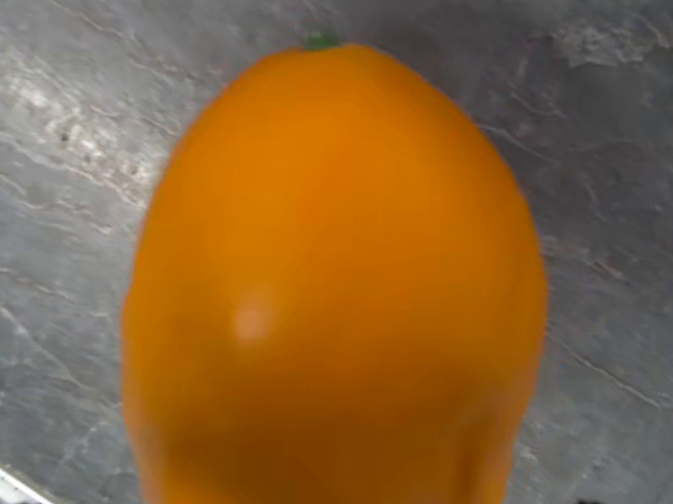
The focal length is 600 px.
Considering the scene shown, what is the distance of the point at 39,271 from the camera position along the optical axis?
0.504ft

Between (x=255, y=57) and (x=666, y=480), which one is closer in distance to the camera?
(x=255, y=57)

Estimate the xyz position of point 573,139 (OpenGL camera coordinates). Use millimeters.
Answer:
(55, 25, -145)

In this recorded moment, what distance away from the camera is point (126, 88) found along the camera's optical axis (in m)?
0.139

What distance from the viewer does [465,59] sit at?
5.45 inches

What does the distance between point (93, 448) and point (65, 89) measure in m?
0.094

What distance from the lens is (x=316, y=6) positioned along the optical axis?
0.439 ft

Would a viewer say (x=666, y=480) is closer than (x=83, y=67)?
No

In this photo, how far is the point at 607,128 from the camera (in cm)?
14.4

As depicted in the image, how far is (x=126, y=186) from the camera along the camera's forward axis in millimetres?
147

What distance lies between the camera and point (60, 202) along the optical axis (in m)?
0.148

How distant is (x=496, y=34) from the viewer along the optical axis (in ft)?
0.449

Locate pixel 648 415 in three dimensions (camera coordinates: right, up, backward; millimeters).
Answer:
(82, -40, -170)

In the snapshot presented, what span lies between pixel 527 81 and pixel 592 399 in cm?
8.2

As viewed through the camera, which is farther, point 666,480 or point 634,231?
point 666,480

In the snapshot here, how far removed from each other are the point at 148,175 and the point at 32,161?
0.096 ft

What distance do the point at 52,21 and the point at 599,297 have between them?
0.148 m
